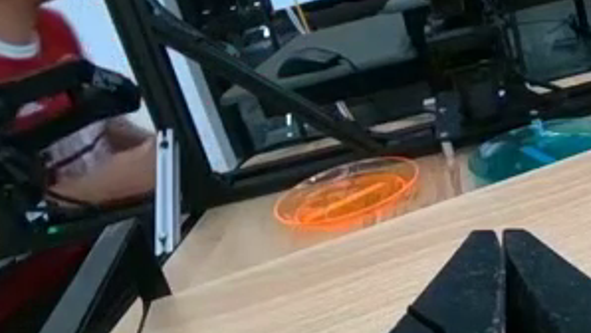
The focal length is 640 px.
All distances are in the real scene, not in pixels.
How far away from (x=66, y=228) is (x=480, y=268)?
86.1 cm

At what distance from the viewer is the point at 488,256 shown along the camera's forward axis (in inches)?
3.49

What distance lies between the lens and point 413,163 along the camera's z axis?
74.1cm

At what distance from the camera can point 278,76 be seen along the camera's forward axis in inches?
47.75

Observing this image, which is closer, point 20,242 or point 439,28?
point 439,28

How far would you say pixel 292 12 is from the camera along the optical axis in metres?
3.826

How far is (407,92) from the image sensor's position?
113.3cm

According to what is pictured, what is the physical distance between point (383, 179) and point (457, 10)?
0.206 metres

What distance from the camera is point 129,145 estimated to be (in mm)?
930

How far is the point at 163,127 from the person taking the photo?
2.696 ft

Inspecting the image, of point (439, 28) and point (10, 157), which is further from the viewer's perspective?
point (10, 157)

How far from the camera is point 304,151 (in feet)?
2.899

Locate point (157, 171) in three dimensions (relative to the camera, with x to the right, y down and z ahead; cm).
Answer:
(-15.5, 0.5, 81.5)

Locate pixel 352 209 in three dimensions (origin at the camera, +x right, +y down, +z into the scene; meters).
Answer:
(0.062, 0.045, 0.695)

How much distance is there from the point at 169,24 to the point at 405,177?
12.81 inches

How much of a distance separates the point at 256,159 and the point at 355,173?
0.676ft

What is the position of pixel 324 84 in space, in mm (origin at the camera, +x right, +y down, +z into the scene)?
(55, -147, 1165)

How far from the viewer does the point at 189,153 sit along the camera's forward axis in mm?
835

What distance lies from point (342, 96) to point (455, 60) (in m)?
0.446

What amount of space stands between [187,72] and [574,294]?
85.1 centimetres
